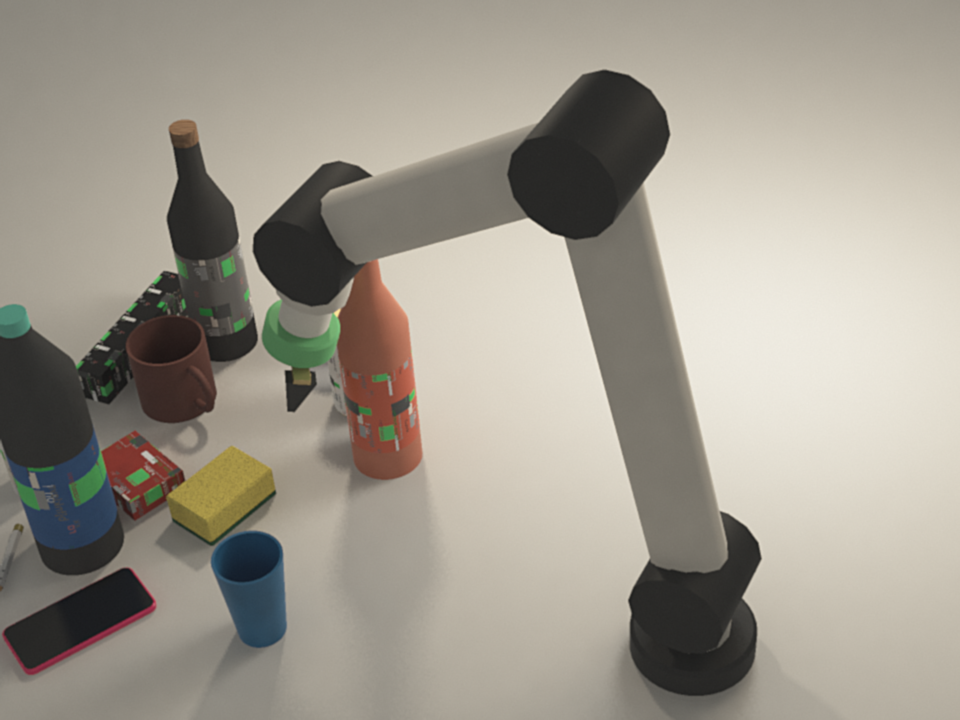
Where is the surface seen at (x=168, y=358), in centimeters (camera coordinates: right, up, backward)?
(-35.9, 0.2, -188.9)

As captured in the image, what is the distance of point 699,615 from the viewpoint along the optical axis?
1449mm

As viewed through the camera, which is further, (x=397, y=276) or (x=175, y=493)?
(x=397, y=276)

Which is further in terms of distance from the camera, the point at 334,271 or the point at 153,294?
the point at 153,294

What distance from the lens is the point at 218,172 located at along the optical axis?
87.34 inches

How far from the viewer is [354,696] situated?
5.061ft

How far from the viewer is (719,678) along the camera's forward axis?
150.4 cm

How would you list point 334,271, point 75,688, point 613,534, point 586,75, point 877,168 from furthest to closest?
point 877,168 → point 613,534 → point 75,688 → point 334,271 → point 586,75

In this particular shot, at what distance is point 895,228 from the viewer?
6.701ft

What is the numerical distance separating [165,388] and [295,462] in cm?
16.9

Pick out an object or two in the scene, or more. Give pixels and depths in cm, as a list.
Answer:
- cup (256, 598): 153.5 cm
- sponge (221, 495): 169.9 cm

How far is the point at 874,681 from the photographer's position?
1.523 m

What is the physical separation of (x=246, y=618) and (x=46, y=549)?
24.7 cm

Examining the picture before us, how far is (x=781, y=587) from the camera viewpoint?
161.4 cm

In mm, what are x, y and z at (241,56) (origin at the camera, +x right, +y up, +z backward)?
(-357, 454, -2448)

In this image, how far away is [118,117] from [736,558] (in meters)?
1.256

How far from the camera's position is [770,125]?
2231mm

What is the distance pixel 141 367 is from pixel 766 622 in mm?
726
